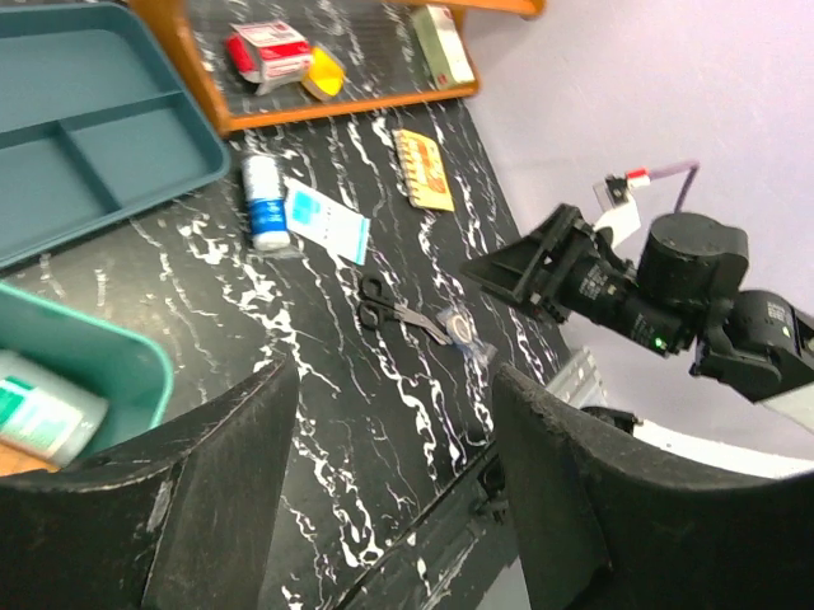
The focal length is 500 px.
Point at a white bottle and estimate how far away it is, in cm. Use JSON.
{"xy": [261, 168], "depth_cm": 45.2}
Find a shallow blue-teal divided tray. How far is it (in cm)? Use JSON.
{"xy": [106, 136], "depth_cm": 38.5}
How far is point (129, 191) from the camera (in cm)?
38.5
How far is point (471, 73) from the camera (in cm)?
75.2
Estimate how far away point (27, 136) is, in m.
0.339
